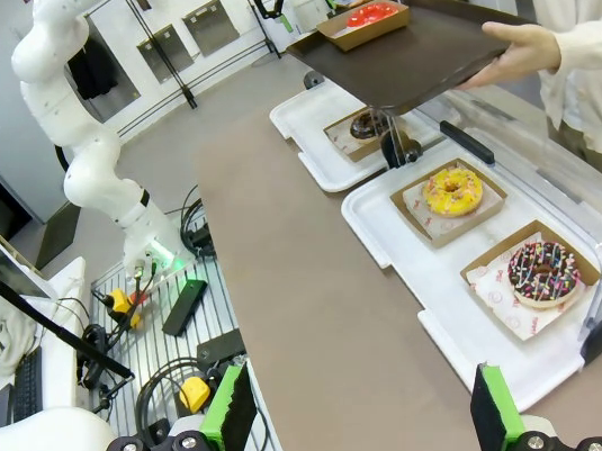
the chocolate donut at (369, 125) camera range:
32 in
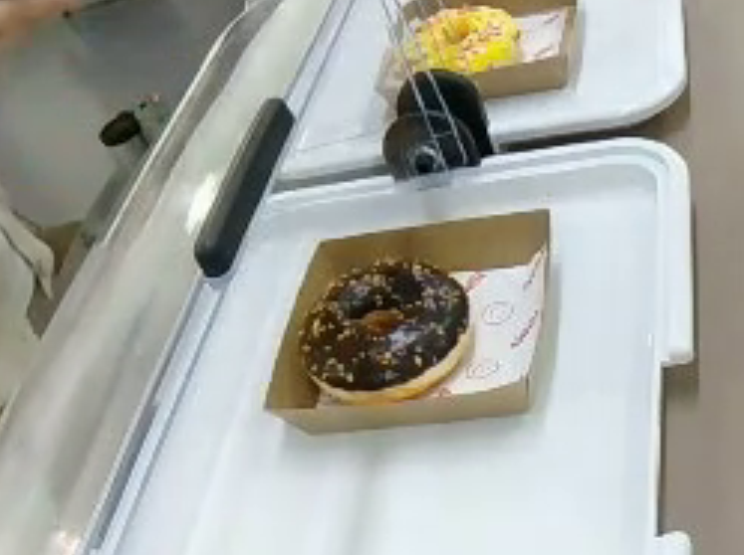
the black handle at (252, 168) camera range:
15 in
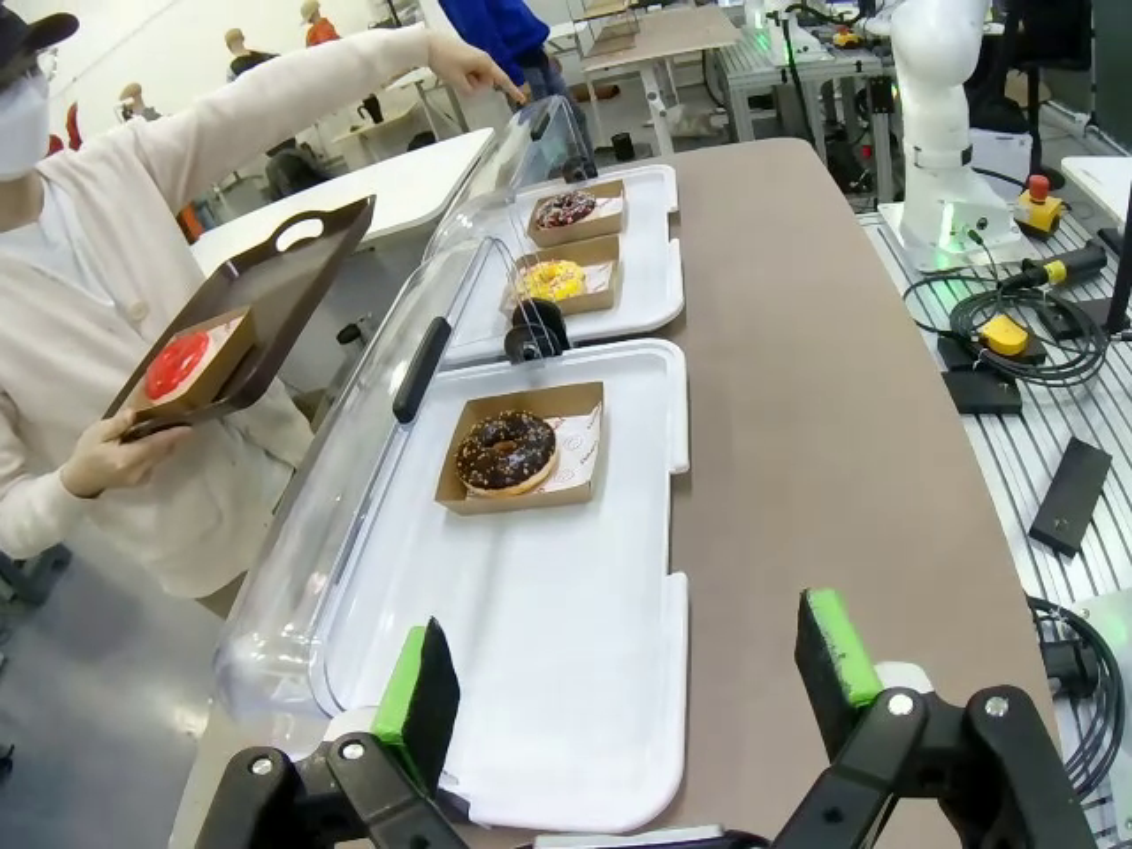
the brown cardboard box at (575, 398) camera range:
24 in
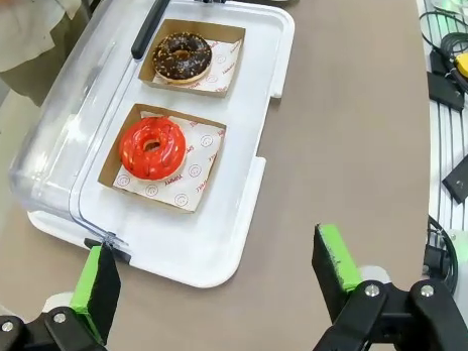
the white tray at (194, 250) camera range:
17 in
